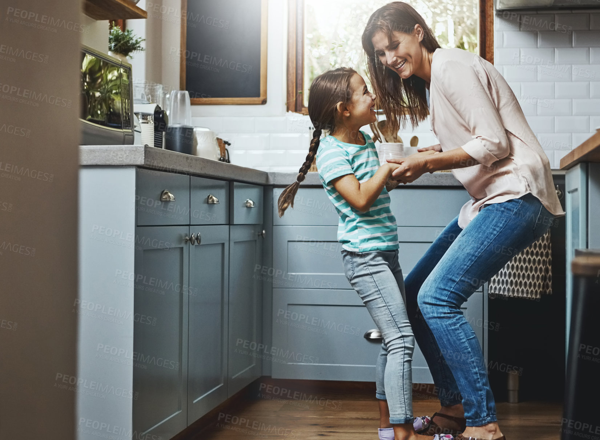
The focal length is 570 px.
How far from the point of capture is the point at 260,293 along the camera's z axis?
2.32m

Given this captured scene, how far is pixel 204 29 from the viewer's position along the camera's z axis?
3.04 metres

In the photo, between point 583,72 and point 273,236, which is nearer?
point 273,236

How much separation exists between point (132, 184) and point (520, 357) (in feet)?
5.76

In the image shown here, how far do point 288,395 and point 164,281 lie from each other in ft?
3.63

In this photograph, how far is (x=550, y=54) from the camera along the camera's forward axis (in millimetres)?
2807

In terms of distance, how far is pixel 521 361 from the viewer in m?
2.34

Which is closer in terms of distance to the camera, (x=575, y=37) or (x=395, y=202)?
(x=395, y=202)

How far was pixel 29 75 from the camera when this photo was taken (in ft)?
0.99

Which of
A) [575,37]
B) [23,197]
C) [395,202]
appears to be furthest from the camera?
[575,37]

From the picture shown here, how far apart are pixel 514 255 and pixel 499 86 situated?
429mm

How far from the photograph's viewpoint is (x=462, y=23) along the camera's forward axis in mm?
2883

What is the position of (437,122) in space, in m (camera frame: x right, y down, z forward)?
(0.37, -0.26, 1.52)

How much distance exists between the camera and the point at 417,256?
226cm

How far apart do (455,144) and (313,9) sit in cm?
174

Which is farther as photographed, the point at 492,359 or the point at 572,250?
the point at 492,359

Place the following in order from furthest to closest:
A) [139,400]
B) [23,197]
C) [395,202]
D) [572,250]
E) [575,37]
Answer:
[575,37], [395,202], [572,250], [139,400], [23,197]

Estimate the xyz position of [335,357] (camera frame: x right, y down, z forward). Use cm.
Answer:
(14, 55, 229)

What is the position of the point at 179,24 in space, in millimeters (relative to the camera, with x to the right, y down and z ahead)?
(-641, -1036, 3041)

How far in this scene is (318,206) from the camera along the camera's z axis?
7.54 ft

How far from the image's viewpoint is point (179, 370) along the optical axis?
5.16 feet

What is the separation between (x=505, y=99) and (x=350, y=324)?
1149 mm

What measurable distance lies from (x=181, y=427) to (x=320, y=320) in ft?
2.75
